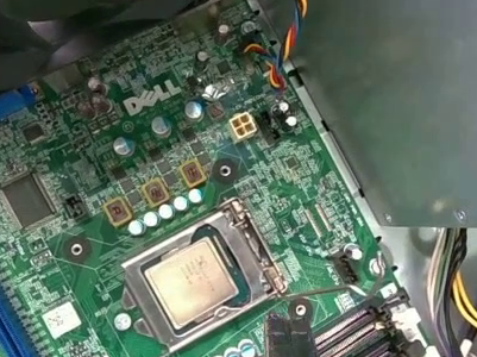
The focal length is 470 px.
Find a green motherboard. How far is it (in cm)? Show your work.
Location: (52, 185)
Opposite edges: (1, 285), (314, 126)
Size in pixels = √((314 - 1)² + (285 - 126)²) = 351 px
Real size ≈ 15.9 cm
Depth = focal length · real size / size in pixels = 470 · 15.9 / 351 = 21.3 cm
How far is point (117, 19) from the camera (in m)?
0.166
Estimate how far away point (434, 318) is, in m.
0.230
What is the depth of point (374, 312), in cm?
22.2
